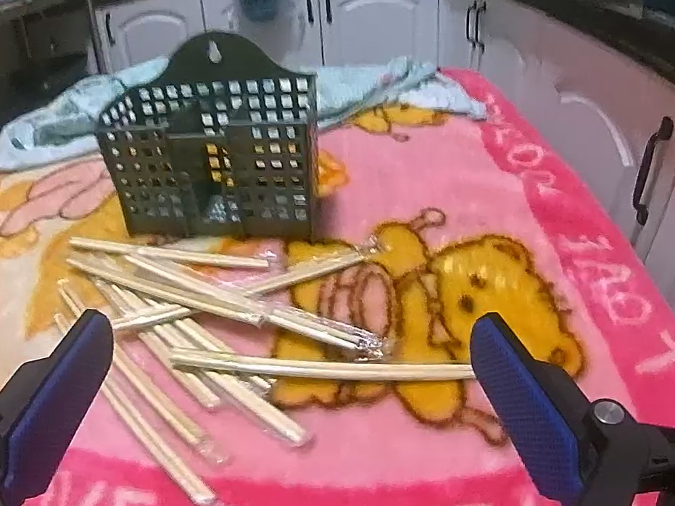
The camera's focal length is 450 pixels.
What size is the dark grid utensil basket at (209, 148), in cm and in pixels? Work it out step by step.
Real size ≈ 17.4 cm
Opposite edges: (205, 235), (210, 32)
Size in pixels = √((210 - 205)² + (235 - 32)²) = 203 px
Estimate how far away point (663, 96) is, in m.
0.334
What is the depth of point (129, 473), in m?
0.197
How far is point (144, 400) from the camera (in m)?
0.240
